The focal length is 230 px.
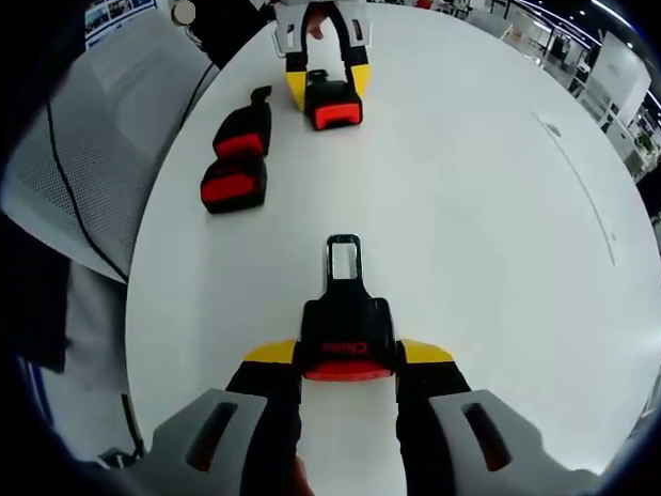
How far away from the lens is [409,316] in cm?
13.7

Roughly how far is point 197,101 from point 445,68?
47.6 cm

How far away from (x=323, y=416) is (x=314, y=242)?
4.77 inches

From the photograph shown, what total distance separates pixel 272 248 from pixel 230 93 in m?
0.300

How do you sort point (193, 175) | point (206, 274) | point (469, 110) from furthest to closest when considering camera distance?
point (469, 110) → point (193, 175) → point (206, 274)

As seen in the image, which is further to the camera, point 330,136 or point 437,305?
point 330,136

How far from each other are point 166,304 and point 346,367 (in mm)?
153

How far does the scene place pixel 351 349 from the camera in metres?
0.111

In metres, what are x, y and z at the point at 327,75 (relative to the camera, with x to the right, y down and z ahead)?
(-0.007, -0.242, 0.251)

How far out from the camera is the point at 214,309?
0.147m

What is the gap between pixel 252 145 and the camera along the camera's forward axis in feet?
0.585

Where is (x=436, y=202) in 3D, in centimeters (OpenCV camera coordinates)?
(8.7, -3.8, 17.0)

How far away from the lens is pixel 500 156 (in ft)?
0.635

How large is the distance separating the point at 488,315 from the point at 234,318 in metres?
0.183

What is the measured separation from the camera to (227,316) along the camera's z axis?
144 mm

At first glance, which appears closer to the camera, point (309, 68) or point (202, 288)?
point (202, 288)

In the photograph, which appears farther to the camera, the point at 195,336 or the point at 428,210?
the point at 428,210

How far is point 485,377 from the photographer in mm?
113

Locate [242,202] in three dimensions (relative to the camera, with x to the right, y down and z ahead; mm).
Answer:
(-69, -35, 166)

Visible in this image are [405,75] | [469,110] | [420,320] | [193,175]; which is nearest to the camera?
[420,320]

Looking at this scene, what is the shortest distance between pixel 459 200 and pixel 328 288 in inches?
5.30

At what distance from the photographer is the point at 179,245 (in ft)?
0.558

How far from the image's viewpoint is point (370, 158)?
0.193 metres
